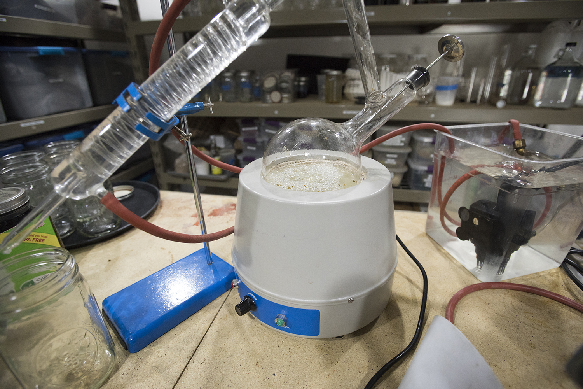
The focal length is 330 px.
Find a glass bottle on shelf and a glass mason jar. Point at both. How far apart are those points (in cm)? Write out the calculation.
Glass bottle on shelf: pixel (501, 79), depth ≈ 112.5 cm
Glass mason jar: pixel (93, 215), depth ≈ 63.7 cm
Difference across the image ≈ 119.8 cm
Depth difference = 112.5 − 63.7 = 48.8 cm
Distance = √(difference across the image² + depth difference²) = √(119.8² + 48.8²) = 129.4 cm
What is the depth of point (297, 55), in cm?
135.2
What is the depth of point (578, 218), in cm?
47.5
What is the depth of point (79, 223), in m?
0.619
